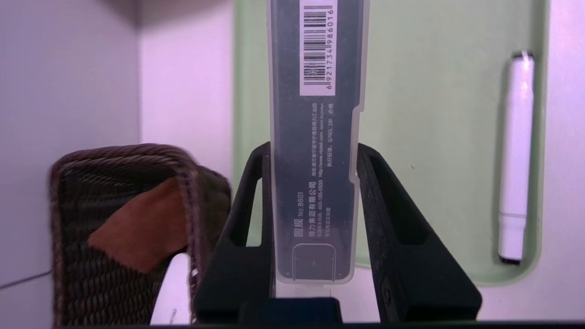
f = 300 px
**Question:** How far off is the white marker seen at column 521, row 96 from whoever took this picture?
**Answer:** about 21.3 cm

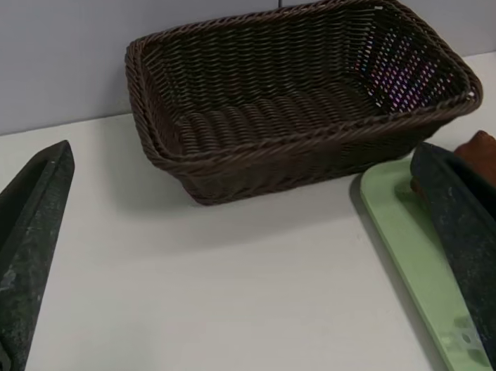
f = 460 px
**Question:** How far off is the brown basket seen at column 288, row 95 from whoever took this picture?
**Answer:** about 53.5 cm

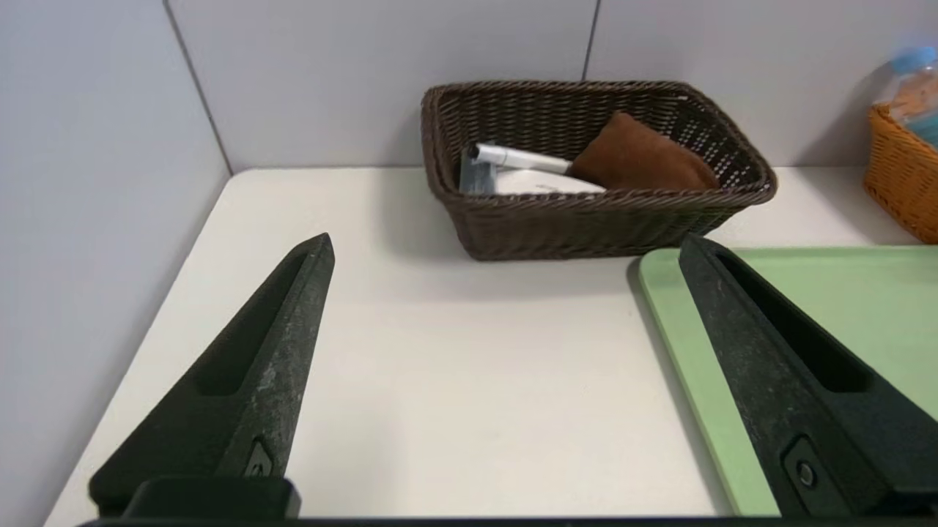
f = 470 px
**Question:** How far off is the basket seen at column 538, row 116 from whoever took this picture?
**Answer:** about 50.4 cm

